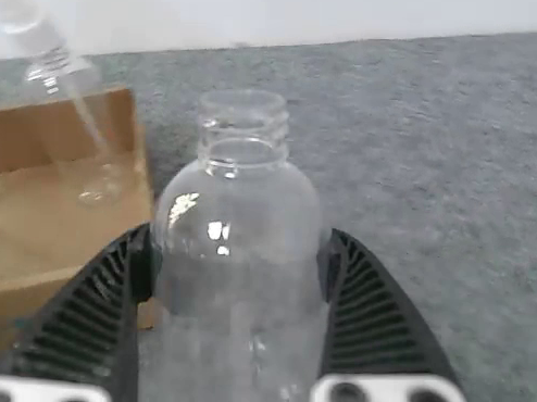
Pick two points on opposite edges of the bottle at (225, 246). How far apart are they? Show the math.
Real span ≈ 4.3 cm
Edges: (152, 246), (327, 246)
Apparent span = 327 - 152 = 175 px
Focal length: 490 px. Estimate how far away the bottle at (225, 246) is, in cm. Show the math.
Distance from the camera = focal length * real span / apparent span = 490 * 4.3 / 175 = 12.0 cm
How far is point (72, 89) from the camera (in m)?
0.274
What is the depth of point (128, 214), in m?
0.312
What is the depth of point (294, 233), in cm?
11.5
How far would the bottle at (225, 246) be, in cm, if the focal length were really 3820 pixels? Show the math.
Distance from the camera = focal length * real span / apparent span = 3820 * 4.3 / 175 = 93.9 cm
